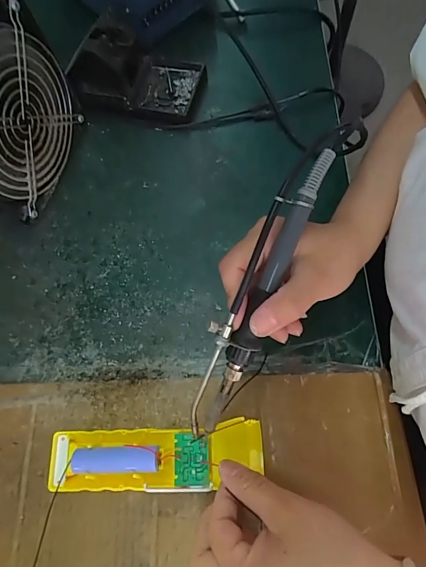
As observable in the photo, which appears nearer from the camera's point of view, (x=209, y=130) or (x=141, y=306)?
(x=141, y=306)

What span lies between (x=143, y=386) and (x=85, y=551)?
4.87 inches

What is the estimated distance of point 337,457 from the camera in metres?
0.28

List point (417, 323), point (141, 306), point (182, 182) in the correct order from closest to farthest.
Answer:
1. point (417, 323)
2. point (141, 306)
3. point (182, 182)

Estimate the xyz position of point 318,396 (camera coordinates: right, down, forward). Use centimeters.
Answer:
(8.6, 9.2, 30.2)

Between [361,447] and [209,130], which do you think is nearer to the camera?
[361,447]

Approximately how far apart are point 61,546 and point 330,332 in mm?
268

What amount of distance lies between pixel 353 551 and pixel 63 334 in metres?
0.27

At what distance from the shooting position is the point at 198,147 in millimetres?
387

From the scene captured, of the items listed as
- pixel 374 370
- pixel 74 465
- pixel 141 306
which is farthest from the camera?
pixel 141 306

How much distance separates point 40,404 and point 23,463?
1.80 inches

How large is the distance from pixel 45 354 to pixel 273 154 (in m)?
0.29

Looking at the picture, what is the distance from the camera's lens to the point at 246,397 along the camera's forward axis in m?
0.30

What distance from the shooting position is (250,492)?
23.1 cm

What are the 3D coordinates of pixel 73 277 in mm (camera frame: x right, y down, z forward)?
(-132, -5, 351)

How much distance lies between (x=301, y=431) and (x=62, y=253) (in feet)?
0.88

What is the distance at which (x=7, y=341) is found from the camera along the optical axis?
1.099 feet

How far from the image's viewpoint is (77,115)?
1.217 feet

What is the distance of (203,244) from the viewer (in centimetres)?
35.6

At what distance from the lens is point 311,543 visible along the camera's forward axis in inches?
7.69

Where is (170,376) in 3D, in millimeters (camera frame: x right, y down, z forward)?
(-36, 79, 316)

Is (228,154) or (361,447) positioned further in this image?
(228,154)

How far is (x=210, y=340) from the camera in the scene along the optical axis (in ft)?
1.08
